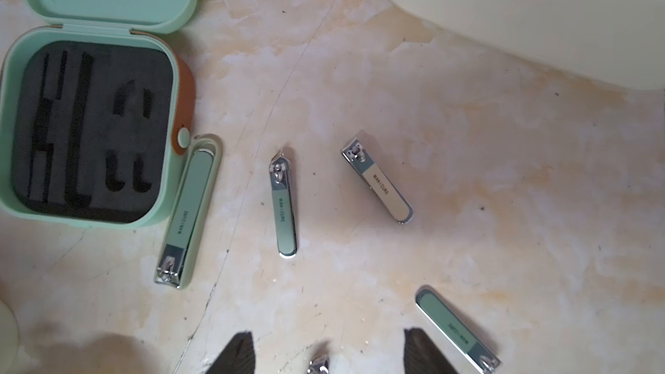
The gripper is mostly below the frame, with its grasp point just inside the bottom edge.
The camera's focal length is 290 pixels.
<question>how far to strafe and how far to raise or lower to aim at the small cream-faced clipper near <355, 155></question>
<answer>right 20 mm, up 25 mm</answer>
<question>What forward advance puts the fingertips level with the small cream-faced clipper near <355, 155>?</question>
<answer>112 mm</answer>
